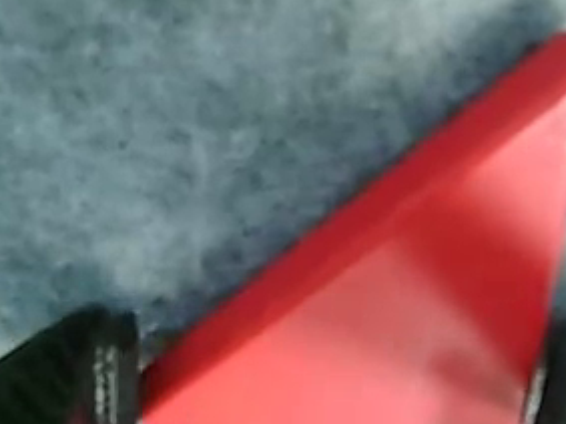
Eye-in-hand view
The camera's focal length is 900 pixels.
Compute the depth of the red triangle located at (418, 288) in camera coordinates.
about 10.3 cm

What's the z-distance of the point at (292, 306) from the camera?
about 10.6 cm

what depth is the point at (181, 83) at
about 9.5 cm

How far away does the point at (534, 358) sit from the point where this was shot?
about 11.1 cm

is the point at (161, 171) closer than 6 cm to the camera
no

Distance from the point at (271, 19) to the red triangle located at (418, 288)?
about 3.4 cm

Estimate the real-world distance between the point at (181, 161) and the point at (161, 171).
about 0.3 cm

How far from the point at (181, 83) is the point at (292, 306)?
about 2.9 cm

